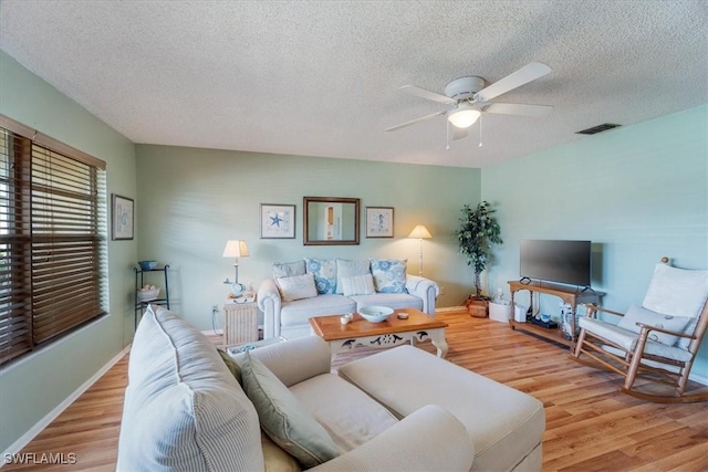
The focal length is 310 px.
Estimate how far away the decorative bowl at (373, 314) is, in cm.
282.0
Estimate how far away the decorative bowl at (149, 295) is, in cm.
341.8
